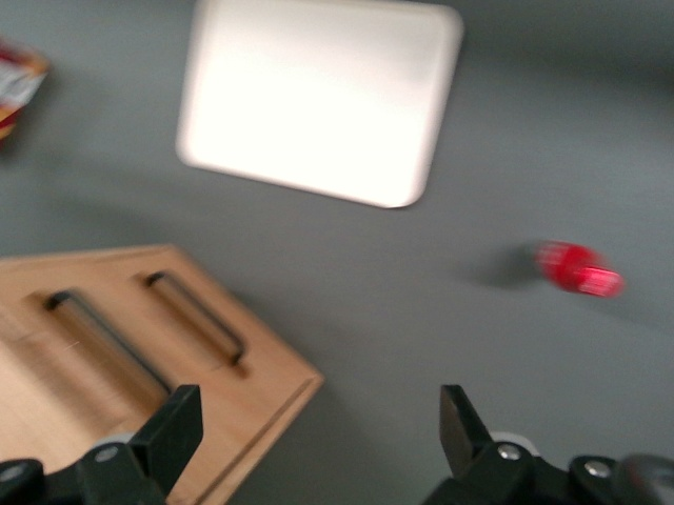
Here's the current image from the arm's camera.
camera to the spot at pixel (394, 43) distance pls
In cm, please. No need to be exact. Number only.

55

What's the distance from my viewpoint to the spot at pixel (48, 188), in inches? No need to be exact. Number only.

29

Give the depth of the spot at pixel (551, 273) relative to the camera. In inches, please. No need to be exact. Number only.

19

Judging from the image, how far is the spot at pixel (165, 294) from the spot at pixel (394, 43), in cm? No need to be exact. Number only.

46

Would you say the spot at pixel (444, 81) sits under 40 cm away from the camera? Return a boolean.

False

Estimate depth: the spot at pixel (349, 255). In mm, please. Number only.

602

